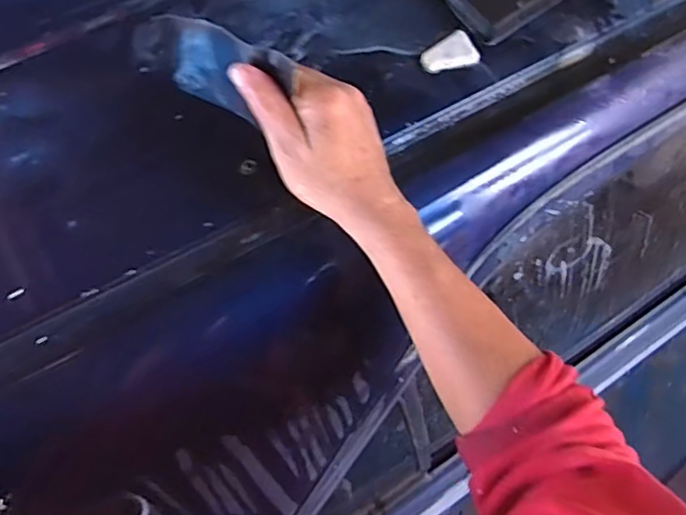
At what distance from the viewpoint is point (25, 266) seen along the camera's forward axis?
443 mm

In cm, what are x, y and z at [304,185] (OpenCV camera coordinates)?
(-2.5, -4.8, 38.8)

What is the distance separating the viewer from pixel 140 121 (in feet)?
1.58

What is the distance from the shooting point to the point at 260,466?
0.53 m

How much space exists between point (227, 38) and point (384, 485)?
64.7cm

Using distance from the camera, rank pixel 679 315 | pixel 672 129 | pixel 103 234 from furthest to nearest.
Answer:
pixel 679 315, pixel 672 129, pixel 103 234

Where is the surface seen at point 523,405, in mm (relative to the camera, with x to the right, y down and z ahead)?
(114, 93, 365)

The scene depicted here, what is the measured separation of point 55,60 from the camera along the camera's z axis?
499mm

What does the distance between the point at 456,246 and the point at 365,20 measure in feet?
0.73

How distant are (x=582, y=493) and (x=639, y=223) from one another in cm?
48.6

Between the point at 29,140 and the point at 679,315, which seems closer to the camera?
the point at 29,140

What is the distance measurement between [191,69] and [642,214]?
554mm

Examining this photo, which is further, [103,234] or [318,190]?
[103,234]

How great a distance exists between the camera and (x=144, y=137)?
479mm

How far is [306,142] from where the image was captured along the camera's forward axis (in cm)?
38.1

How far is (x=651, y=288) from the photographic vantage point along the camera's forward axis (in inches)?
38.01

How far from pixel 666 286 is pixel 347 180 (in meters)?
0.83

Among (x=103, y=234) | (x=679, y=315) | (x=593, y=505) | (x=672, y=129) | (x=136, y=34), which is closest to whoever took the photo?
(x=593, y=505)

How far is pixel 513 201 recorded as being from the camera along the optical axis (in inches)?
20.61

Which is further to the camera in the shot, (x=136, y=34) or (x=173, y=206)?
(x=136, y=34)

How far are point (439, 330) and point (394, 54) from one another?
26.4cm

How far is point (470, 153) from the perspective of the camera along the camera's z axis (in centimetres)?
52.1

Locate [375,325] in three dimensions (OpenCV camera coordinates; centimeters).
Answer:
(2.8, 5.8, 50.9)
